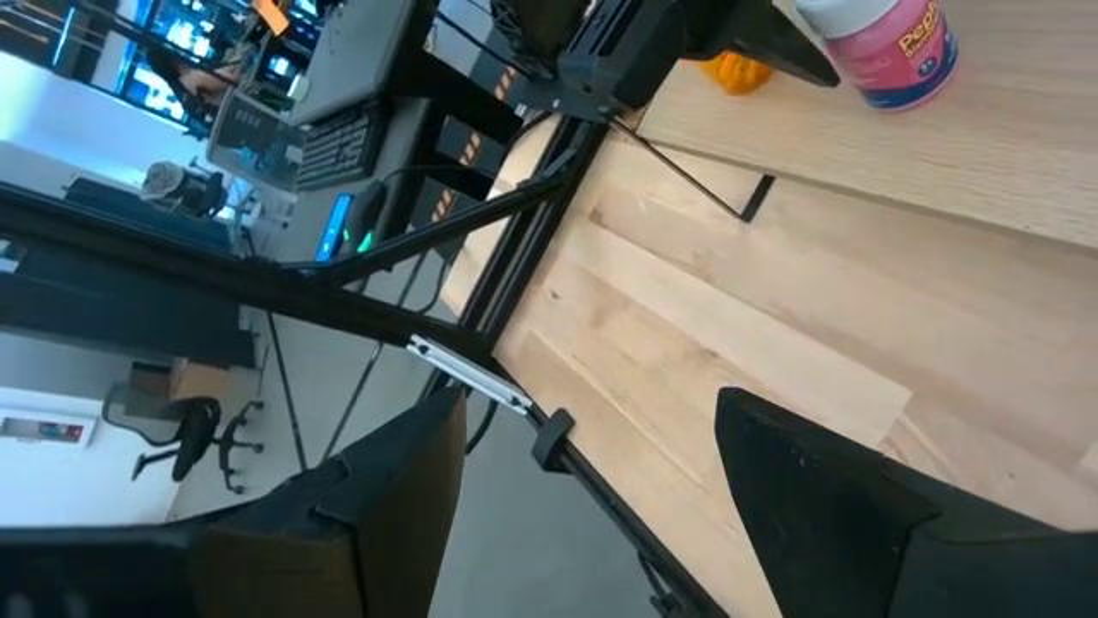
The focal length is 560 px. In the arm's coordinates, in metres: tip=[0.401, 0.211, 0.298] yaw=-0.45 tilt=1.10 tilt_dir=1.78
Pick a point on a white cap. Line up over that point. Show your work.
White cap: at (841, 26)
Where the gripper would land: (1011, 506)
Error right in the picture ≈ 0.035 m, ignoring height (the point only appears left of the landing spot because of the viewpoint)
Error up in the picture ≈ 0.157 m
Picture right, in the arm's axes = (cos(yaw), sin(yaw)) = (cos(-0.45), sin(-0.45)) = (0.900, -0.435)
Picture up, in the arm's axes = (-sin(yaw), cos(yaw)) = (0.435, 0.900)
Move = error right × picture right + error up × picture up = 0.035 × (0.900, -0.435) + 0.157 × (0.435, 0.900) = (0.100, 0.126) m
Goal = tip + move = (0.401, 0.211) + (0.100, 0.126) = (0.501, 0.337) m
Length of the move = √(0.100² + 0.126²) = 0.161 m
Lined up already (within 0.02 m)? 0.161 ≥ 0.02, so no
